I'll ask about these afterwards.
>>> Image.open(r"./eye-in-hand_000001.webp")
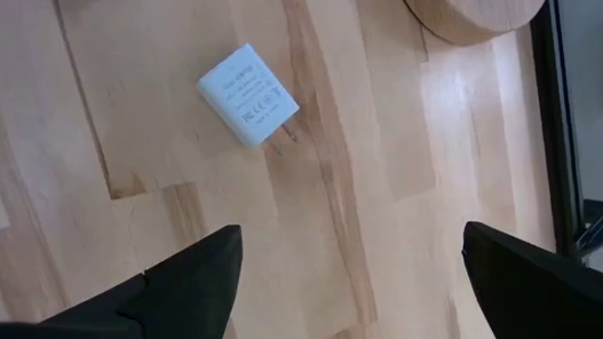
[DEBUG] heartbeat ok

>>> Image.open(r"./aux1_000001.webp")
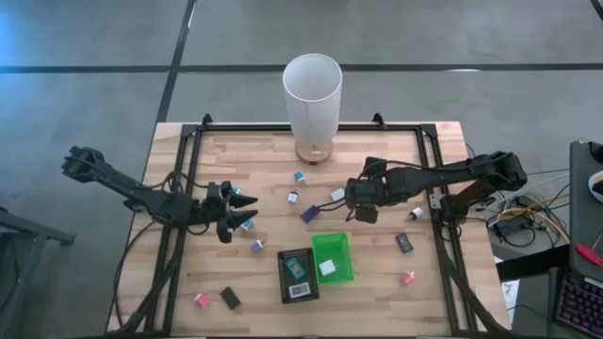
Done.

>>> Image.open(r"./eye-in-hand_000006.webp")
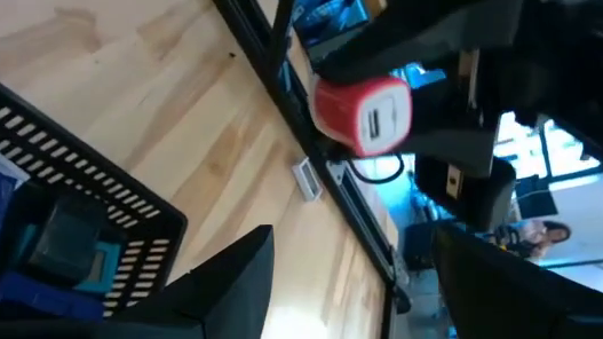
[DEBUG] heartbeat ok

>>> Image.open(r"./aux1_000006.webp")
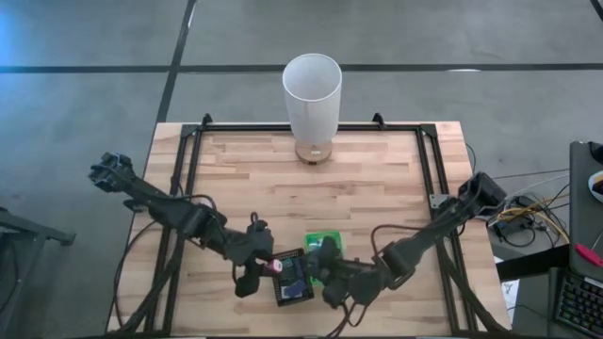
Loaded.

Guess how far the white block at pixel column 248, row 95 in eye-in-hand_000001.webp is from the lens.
20.4 cm
